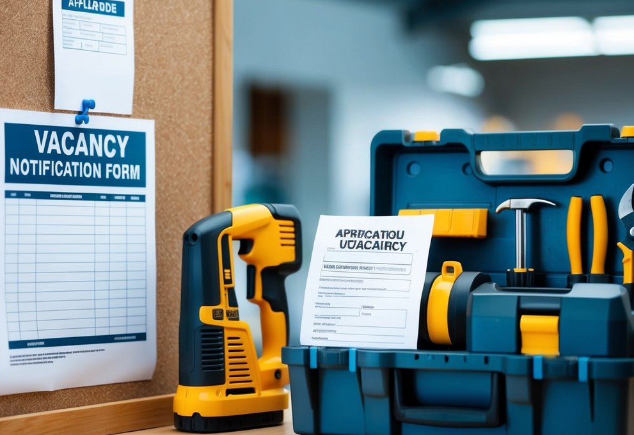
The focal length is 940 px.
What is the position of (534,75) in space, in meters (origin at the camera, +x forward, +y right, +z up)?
(7.29, 1.69, 1.11)

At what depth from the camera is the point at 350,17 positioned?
6.26 meters

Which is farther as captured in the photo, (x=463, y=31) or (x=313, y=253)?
(x=463, y=31)

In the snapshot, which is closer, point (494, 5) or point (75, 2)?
point (75, 2)

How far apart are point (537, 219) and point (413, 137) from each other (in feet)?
0.57

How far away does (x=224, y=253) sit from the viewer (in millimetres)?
979

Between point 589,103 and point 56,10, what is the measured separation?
252 inches

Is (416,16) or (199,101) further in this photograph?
(416,16)

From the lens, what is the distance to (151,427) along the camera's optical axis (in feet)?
3.34

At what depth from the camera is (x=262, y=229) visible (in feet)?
3.36

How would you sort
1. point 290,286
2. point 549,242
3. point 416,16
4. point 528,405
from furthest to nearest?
1. point 416,16
2. point 290,286
3. point 549,242
4. point 528,405

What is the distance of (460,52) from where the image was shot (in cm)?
720

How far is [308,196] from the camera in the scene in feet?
19.0

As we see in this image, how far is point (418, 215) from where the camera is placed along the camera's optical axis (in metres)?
0.99

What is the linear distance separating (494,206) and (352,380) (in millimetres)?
265

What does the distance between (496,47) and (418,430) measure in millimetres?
6550

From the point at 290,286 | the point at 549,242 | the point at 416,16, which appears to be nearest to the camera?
the point at 549,242

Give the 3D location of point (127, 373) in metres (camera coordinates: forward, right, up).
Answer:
(1.01, -0.20, -0.17)

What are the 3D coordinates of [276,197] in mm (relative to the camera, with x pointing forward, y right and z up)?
(5482, -234, 117)

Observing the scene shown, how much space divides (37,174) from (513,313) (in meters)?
0.48

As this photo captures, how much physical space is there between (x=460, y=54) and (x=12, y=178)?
21.5ft

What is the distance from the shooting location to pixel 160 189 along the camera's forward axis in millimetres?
1054

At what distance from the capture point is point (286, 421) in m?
1.05
